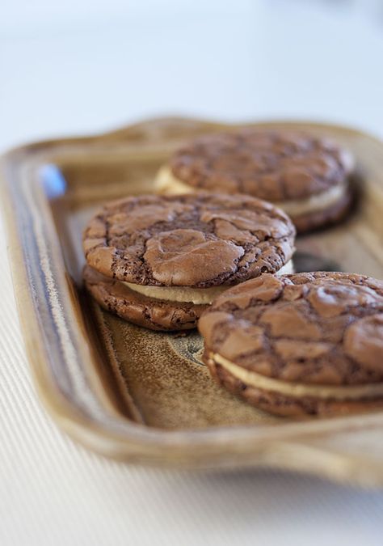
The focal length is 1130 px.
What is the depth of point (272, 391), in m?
0.32
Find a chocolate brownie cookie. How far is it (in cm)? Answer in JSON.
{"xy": [180, 252], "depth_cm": 36.5}
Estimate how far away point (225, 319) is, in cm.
33.2
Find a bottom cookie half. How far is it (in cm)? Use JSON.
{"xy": [140, 305], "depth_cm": 36.7}
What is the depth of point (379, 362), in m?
0.31
